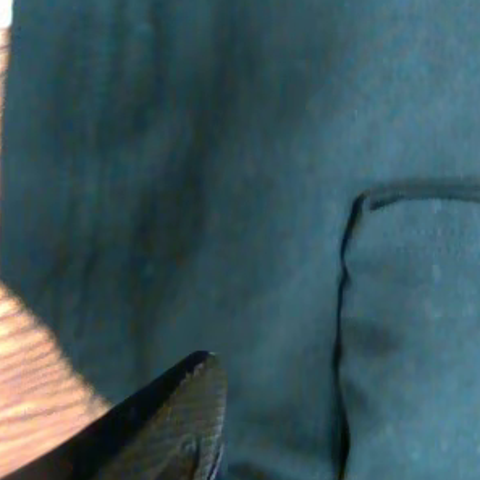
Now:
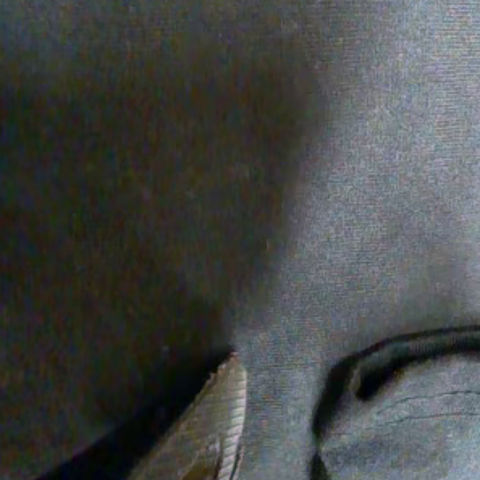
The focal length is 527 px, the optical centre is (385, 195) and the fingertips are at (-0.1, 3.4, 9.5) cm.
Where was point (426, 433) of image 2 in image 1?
[417, 262]
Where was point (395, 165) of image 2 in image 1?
[394, 70]
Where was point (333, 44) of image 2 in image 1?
out of view
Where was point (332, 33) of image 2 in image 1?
out of view
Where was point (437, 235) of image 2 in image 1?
[423, 119]
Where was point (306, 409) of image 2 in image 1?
[337, 230]
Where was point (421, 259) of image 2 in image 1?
[412, 134]
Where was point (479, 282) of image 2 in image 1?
[453, 155]
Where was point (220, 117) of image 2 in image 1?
[290, 34]
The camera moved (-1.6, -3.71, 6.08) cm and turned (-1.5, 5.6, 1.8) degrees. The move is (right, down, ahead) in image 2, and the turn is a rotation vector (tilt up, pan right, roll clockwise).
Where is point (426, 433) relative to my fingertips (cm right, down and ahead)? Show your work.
Same point in image 1: (417, 262)
Lens distortion: small
With the camera's turn undone = (417, 262) rotated by (1.5, -5.6, -1.8) degrees = (367, 248)
Disparity in y = 248 - 433 = -185 px
Pixels from centre = 248 - 195 = 53 px
Depth = (focal length · move down - pixels from centre · move ahead) / disparity = (527 · (-3.71) - 53 · 6.08) / (-185) = (-1955.17 - 322.24) / (-185) = -2277.41 / (-185) = 12.3 cm
Right of the camera = (x - centre x) · depth / focal length = (426 - 385) · 12.3 / 527 = 1.0 cm
Down from the camera = (y - centre y) · depth / focal length = (433 - 195) · 12.3 / 527 = 5.6 cm
Offset = (right, down, depth) - fingertips = (1.0, 5.6, 12.3) - (-0.1, 3.4, 9.5) = (1.1, 2.2, 2.8) cm
Is that point where the fingertips would close? no
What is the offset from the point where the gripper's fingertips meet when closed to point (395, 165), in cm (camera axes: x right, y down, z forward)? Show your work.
Same point in image 1: (394, 70)
Lens distortion: small
With the camera's turn undone = (394, 70) rotated by (1.5, -5.6, -1.8) degrees = (338, 55)
Disparity in y = 55 - 165 = -110 px
Pixels from centre = 55 - 195 = -140 px
Depth = (focal length · move down - pixels from centre · move ahead) / disparity = (527 · (-3.71) - (-140) · 6.08) / (-110) = (-1955.17 - (-851.2)) / (-110) = -1103.97 / (-110) = 10.0 cm
Right of the camera = (x - centre x) · depth / focal length = (395 - 385) · 10.0 / 527 = 0.2 cm
Down from the camera = (y - centre y) · depth / focal length = (165 - 195) · 10.0 / 527 = -0.6 cm
Offset = (right, down, depth) - fingertips = (0.2, -0.6, 10.0) - (-0.1, 3.4, 9.5) = (0.3, -4.0, 0.5) cm
Is that point where the fingertips would close? no
